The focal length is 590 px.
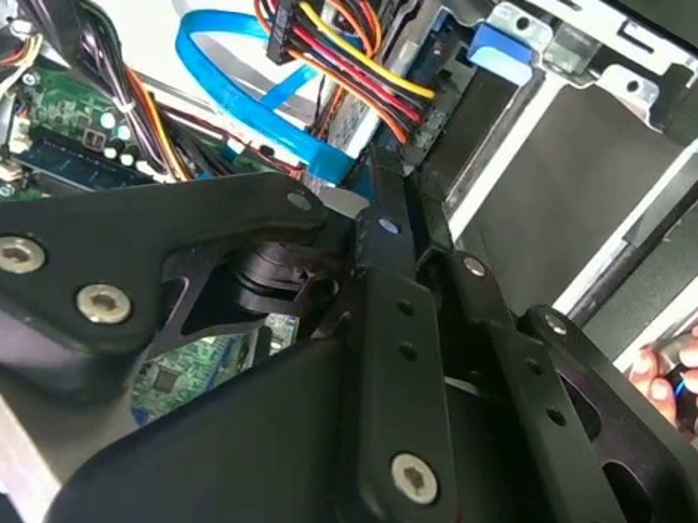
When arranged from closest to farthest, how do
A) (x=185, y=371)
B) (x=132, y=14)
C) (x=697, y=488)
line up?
(x=697, y=488), (x=132, y=14), (x=185, y=371)

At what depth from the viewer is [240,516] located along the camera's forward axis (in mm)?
60

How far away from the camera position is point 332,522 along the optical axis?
0.209ft

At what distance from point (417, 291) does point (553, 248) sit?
155 millimetres

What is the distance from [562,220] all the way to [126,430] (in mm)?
203

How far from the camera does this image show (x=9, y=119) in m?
0.311

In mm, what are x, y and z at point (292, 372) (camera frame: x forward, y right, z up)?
(80, -7, -15)

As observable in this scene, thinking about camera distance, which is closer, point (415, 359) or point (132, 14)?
point (415, 359)

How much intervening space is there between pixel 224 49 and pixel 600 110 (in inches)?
7.45

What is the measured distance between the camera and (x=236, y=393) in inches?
2.88

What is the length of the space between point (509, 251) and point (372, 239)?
0.176 metres

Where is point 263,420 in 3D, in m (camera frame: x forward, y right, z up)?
(0.071, -0.010, -0.019)

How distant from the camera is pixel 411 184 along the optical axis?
148 mm

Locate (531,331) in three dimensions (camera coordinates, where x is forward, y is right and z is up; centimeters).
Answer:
(11.7, 3.6, -1.4)

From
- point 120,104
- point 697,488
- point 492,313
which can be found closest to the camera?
point 697,488

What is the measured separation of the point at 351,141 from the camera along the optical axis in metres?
0.177

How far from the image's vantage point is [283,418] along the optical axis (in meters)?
0.073

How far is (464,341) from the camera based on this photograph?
0.107 m

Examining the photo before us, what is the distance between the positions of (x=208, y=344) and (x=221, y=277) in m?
0.305

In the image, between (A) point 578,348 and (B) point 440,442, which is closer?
(B) point 440,442

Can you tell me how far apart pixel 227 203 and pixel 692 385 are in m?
0.396

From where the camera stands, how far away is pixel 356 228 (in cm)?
11.6

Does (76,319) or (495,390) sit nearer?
(76,319)
